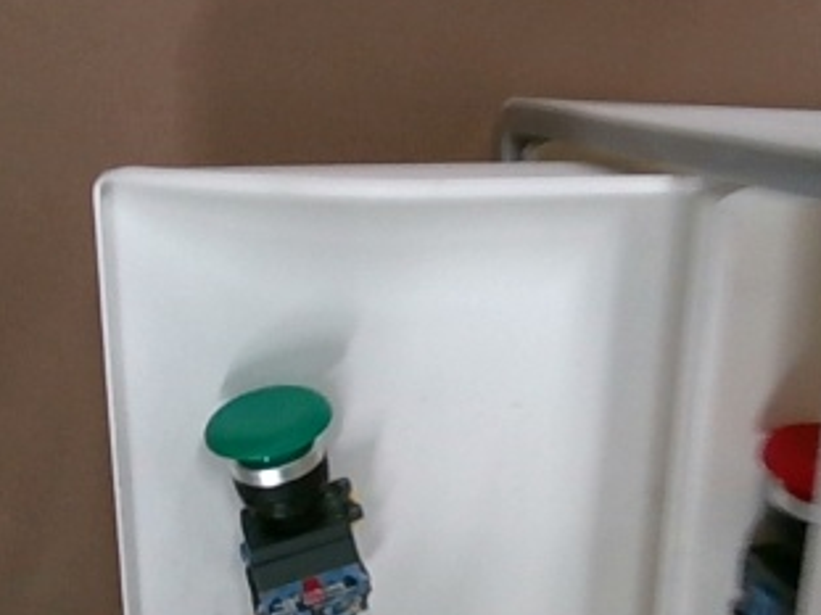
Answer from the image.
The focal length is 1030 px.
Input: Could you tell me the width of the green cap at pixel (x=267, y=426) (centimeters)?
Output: 3.7 cm wide.
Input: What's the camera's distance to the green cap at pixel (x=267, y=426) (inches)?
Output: Roughly 11.9 in from the viewpoint.
